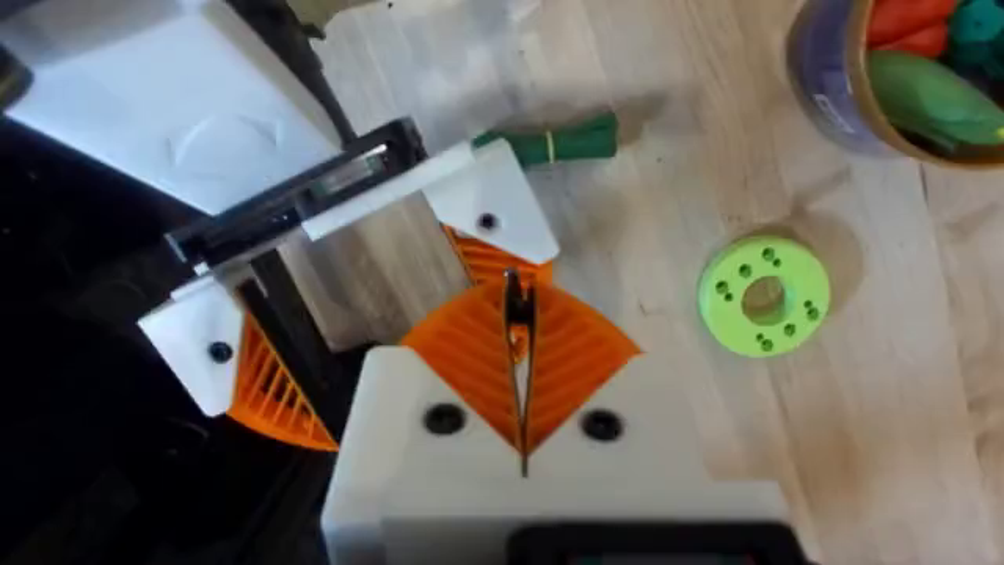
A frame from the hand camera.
What's the depth to the dark green vegetable at 567,142, in cm?
Answer: 37.4cm
I need the width of the bright green disc at 763,294. (in cm)
Answer: 8.6cm
Report the point-to-point distance between the dark green vegetable at 567,142 and the bright green disc at 763,294. (in cm)
Answer: 18.5cm
Can you tell me which is farther away, the bright green disc at 763,294 or the bucket at 830,94?
Answer: the bright green disc
